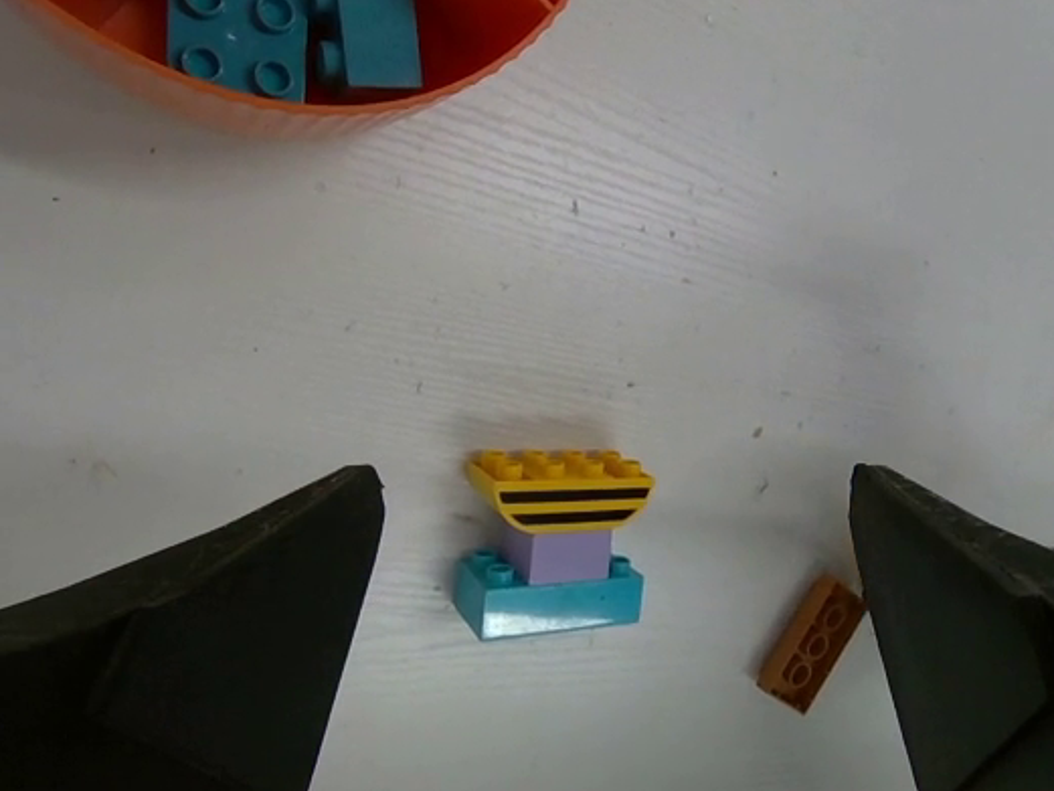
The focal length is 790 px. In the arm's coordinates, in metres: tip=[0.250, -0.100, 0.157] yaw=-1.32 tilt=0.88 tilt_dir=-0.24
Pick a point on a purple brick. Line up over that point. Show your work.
Purple brick: at (543, 557)
Going straight down, the gripper lands at: (415, 390)
Offset right in the picture: about 0.036 m
Offset up in the picture: about -0.059 m
Picture right, in the arm's axes = (cos(yaw), sin(yaw)) = (cos(-1.32), sin(-1.32)) = (0.248, -0.969)
Picture up, in the arm's axes = (-sin(yaw), cos(yaw)) = (0.969, 0.248)
Move = offset right * picture right + offset up * picture up = 0.036 * (0.248, -0.969) + (-0.059) * (0.969, 0.248) = (-0.048, -0.050) m
Target = tip + move = (0.250, -0.100) + (-0.048, -0.050) = (0.202, -0.150) m
Length of the move = sqrt((-0.048)^2 + (-0.050)^2) = 0.069 m
Lined up to begin with (within 0.02 m)? 0.069 >= 0.02, so no
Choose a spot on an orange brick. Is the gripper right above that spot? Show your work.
Orange brick: at (804, 656)
Going straight down, the gripper lands at: (415, 390)
Offset right in the picture: about 0.180 m
Offset up in the picture: about -0.144 m
Picture right, in the arm's axes = (cos(yaw), sin(yaw)) = (cos(-1.32), sin(-1.32)) = (0.248, -0.969)
Picture up, in the arm's axes = (-sin(yaw), cos(yaw)) = (0.969, 0.248)
Move = offset right * picture right + offset up * picture up = 0.180 * (0.248, -0.969) + (-0.144) * (0.969, 0.248) = (-0.095, -0.210) m
Target = tip + move = (0.250, -0.100) + (-0.095, -0.210) = (0.155, -0.310) m
Length of the move = sqrt((-0.095)^2 + (-0.210)^2) = 0.230 m
Lined up (within 0.02 m)? 0.230 >= 0.02, so no
